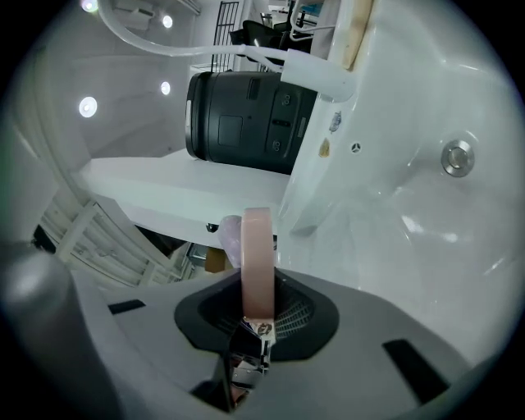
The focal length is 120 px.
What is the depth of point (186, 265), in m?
3.158
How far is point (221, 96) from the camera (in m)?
0.480
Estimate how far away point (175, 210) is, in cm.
55.8
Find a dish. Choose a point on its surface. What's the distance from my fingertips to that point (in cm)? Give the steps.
Where the fingertips would meet: pixel (254, 267), depth ≈ 10.7 cm
Dish: pixel (257, 253), depth ≈ 9.1 cm
Forward = object depth - fingertip depth = 9.1 - 10.7 = -1.6 cm
Right of the fingertips ≈ 0.3 cm
Down from the fingertips ≈ -1.9 cm
Straight-line distance = sqrt(forward^2 + right^2 + down^2) = sqrt((-1.6)^2 + 0.3^2 + (-1.9)^2) = 2.5 cm
